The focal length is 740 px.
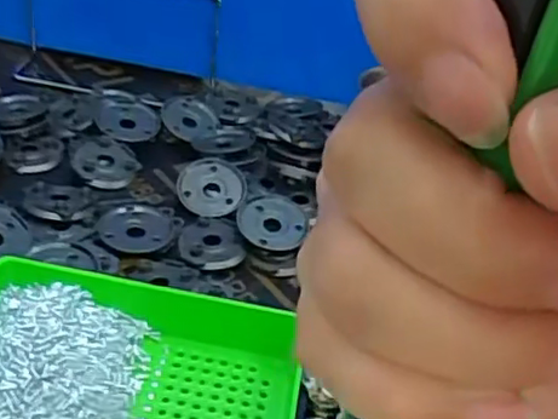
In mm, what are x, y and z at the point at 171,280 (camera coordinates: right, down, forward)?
(-57, 38, 393)

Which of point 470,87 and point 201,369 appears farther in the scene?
point 201,369

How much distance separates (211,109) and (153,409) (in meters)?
0.267

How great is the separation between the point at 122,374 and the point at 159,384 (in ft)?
0.057

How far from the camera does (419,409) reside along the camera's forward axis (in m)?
0.131

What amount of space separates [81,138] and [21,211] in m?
0.079

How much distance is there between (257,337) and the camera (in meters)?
0.349

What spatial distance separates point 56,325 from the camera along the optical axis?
1.059ft

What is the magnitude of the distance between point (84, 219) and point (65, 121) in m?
0.101

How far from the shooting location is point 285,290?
1.366ft

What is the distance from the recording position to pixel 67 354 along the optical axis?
1.036 feet

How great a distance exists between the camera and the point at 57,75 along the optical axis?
565mm

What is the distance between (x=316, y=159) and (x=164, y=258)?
5.70 inches

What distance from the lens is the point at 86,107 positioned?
51.1cm

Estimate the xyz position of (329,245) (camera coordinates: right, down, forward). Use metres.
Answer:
(0.009, 0.006, 0.132)

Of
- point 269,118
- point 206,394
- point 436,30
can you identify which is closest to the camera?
point 436,30

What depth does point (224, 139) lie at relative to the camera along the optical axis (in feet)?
1.653

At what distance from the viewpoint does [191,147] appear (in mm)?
498

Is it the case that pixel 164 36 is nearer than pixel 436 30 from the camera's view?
No

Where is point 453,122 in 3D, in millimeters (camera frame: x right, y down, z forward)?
(26, -13, 113)

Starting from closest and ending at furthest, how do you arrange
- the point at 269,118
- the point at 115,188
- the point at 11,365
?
1. the point at 11,365
2. the point at 115,188
3. the point at 269,118

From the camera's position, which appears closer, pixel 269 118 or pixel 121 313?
pixel 121 313

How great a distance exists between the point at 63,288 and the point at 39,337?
0.033 m
